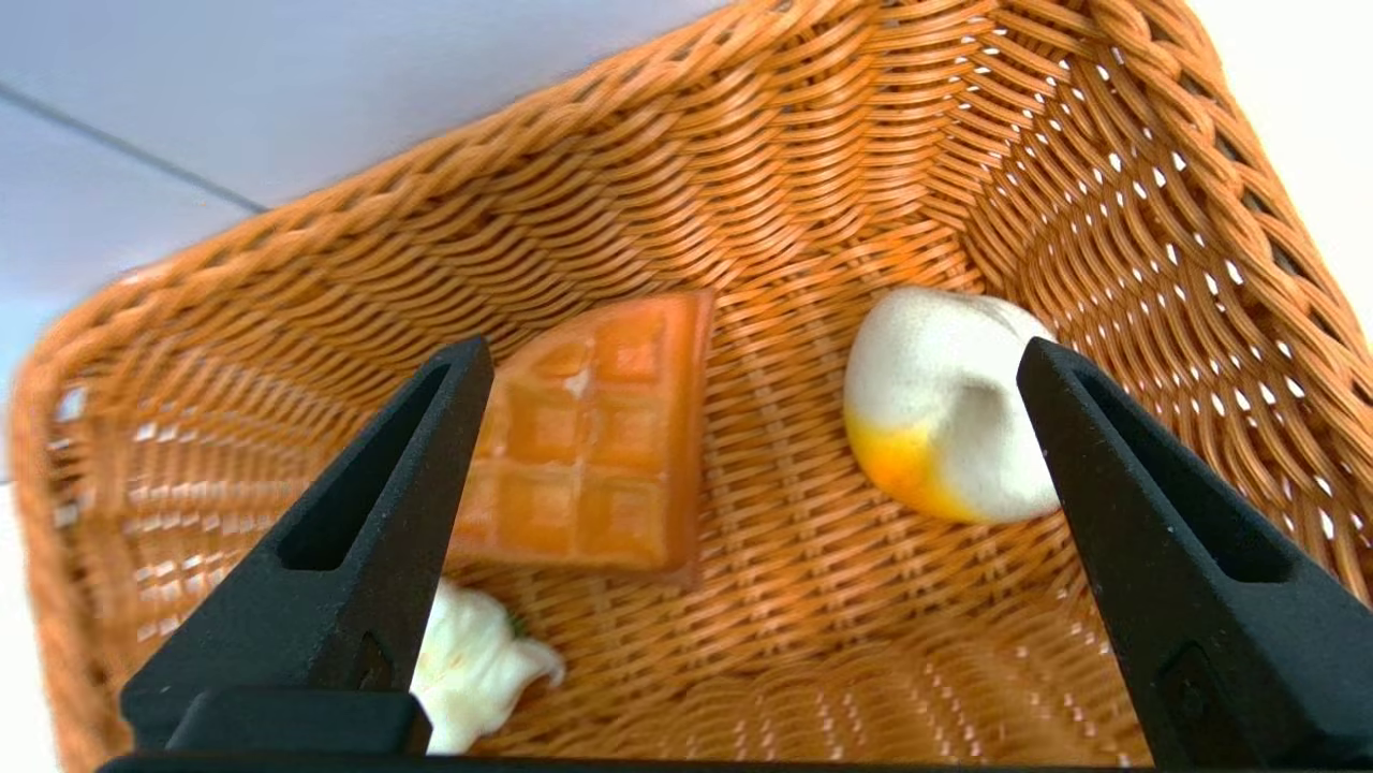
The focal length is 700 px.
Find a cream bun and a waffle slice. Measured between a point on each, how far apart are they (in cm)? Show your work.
Cream bun: at (943, 408), depth ≈ 18.7 cm
Waffle slice: at (578, 440), depth ≈ 19.6 cm
Difference across the image ≈ 10.0 cm
Depth difference = 19.6 − 18.7 = 0.9 cm
Straight-line distance = √(difference across the image² + depth difference²) = √(10.0² + 0.9²) = 10.0 cm
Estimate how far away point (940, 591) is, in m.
0.213
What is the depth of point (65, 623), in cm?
17.1
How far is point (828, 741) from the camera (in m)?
0.182
